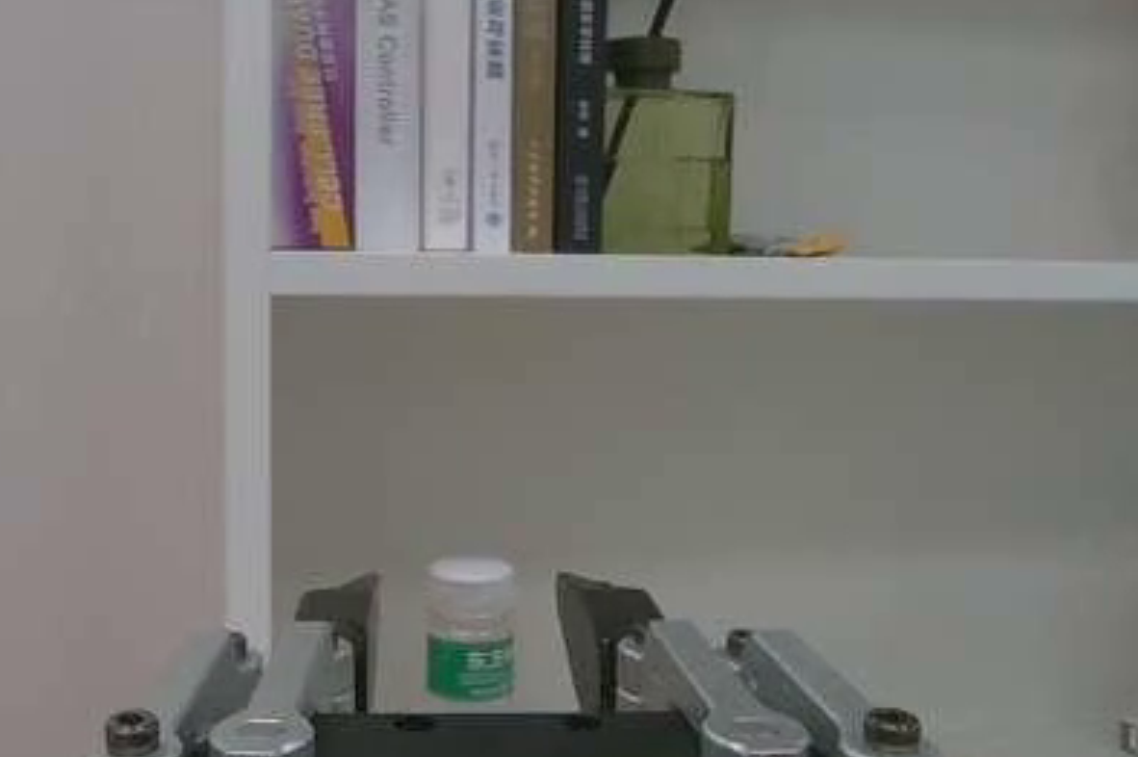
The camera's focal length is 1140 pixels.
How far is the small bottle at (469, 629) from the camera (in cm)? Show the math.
Physical size ≈ 3.8 cm
Endpoints: (430, 628), (513, 631)
Size in pixels = √((513 - 430)² + (631 - 628)²) = 83 px
Depth = focal length × physical size / size in pixels = 1140 × 3.8 / 83 = 52.2 cm
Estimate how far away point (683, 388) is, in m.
0.762
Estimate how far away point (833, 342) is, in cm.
78.2
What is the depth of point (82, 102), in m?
0.674
